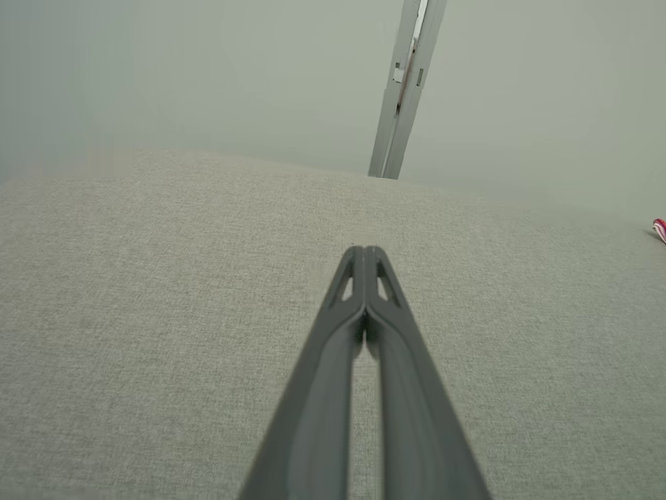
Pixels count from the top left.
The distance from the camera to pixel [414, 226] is 14.9 inches.
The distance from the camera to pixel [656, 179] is 32.5 inches.
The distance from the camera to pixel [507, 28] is 25.5 inches.
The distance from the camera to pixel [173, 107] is 29.6 inches.
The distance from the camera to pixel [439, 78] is 27.8 inches.
